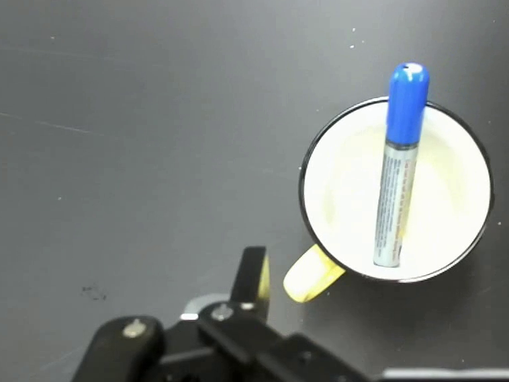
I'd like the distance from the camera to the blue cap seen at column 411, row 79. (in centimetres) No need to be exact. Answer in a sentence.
The blue cap seen at column 411, row 79 is at a depth of 23 cm.
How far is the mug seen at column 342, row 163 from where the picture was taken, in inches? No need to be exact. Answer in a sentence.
The depth of the mug seen at column 342, row 163 is 10 in.
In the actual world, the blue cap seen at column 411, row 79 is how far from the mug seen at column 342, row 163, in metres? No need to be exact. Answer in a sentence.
The real-world distance between the blue cap seen at column 411, row 79 and the mug seen at column 342, row 163 is approximately 0.05 m.
